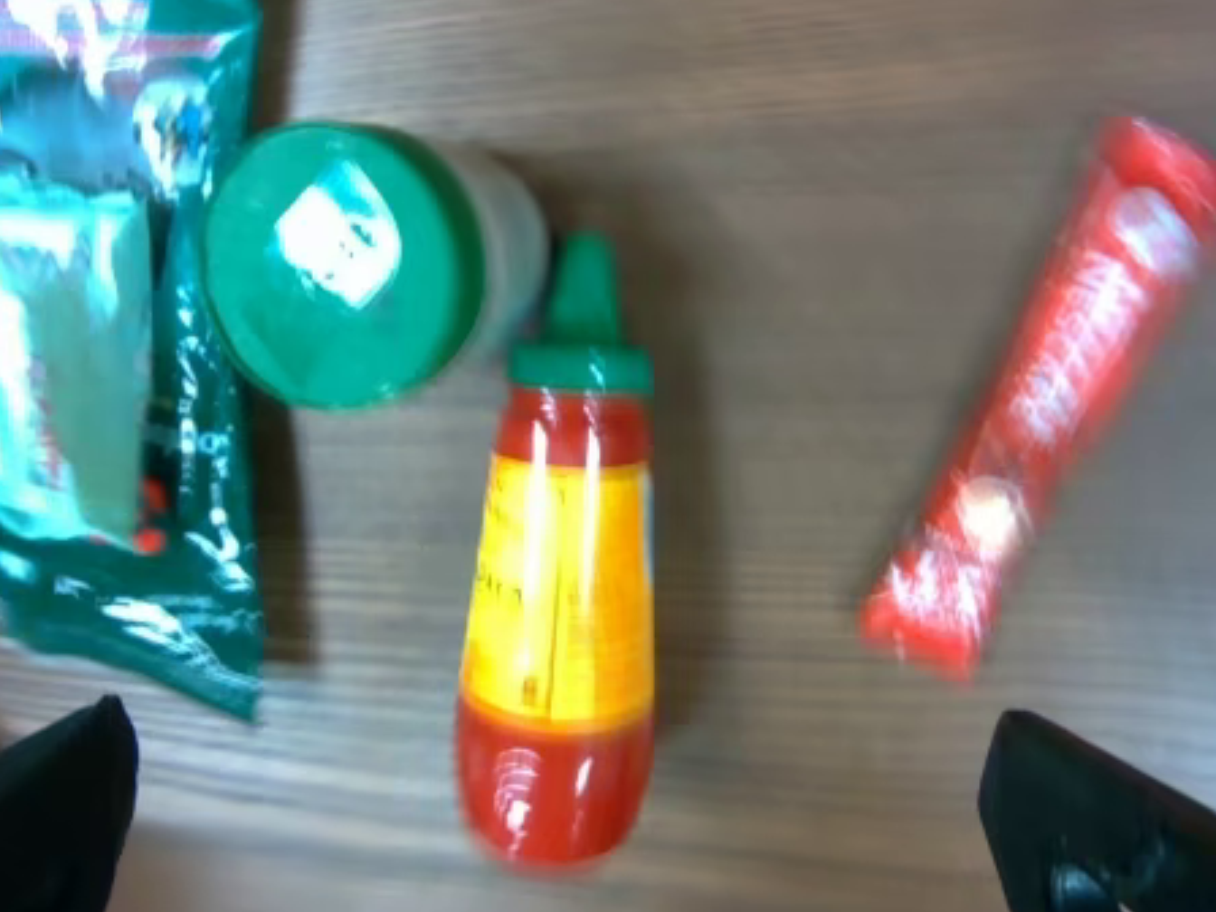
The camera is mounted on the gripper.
Prompt: Check whether the width of the sauce bottle @ column 563, row 625 is under 12 cm. Reply YES or NO.
Response: YES

Prompt: Depth of the sauce bottle @ column 563, row 625 from the viewer?
Response: 23.3 cm

Prompt: Can you estimate how long the sauce bottle @ column 563, row 625 is?
Response: 17.7 cm

